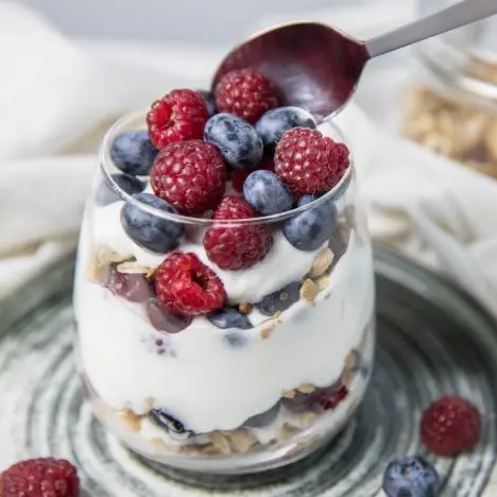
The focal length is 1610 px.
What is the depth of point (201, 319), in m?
0.42
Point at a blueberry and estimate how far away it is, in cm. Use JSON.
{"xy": [151, 225], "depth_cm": 41.8}
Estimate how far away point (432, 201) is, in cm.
55.1
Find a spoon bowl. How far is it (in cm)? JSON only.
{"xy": [303, 65], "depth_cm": 49.0}
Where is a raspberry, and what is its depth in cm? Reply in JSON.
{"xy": [189, 176], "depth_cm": 41.9}
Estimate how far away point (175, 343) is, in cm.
42.7
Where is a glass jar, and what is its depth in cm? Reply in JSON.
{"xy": [234, 347], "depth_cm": 42.7}
